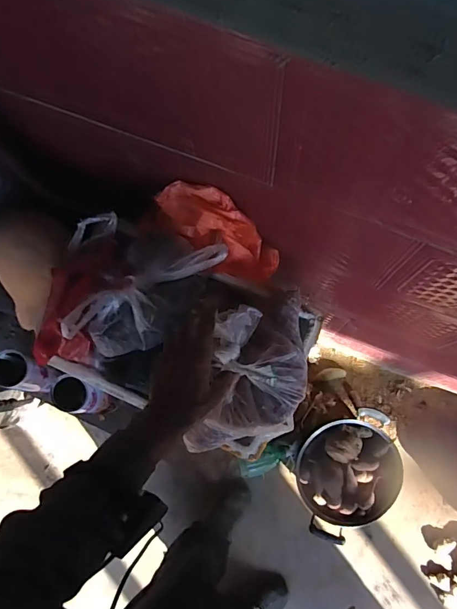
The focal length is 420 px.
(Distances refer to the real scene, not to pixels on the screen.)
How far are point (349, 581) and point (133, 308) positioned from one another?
108.1 cm

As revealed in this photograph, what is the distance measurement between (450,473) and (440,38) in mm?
1257

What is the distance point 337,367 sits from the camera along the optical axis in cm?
124.4

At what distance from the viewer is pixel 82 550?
353 millimetres

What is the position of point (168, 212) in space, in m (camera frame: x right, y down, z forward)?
(-0.086, -0.128, 0.661)

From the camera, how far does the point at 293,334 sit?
2.001 feet

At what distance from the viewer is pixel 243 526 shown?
3.793 feet

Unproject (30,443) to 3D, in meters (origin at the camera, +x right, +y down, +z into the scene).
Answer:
(-0.578, 0.415, 1.221)

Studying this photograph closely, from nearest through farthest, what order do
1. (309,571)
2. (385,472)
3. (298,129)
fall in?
(298,129)
(385,472)
(309,571)

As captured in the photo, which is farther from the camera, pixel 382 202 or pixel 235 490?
pixel 235 490

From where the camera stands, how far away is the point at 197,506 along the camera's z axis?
45.49 inches

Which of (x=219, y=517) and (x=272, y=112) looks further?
(x=219, y=517)

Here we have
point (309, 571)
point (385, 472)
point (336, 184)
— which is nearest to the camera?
point (336, 184)

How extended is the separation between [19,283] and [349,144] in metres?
0.481

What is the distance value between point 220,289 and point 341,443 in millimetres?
572

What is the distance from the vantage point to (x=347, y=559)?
3.693 ft

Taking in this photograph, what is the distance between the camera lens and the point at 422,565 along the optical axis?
44.13 inches

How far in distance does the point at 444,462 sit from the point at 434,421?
139 mm

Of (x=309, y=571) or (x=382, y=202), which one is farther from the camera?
(x=309, y=571)

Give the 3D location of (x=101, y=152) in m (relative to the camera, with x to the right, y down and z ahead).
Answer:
(-0.183, -0.214, 0.680)

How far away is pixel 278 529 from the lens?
116.4 centimetres

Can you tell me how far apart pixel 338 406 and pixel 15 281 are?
0.916 meters

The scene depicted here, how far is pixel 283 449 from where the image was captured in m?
1.187
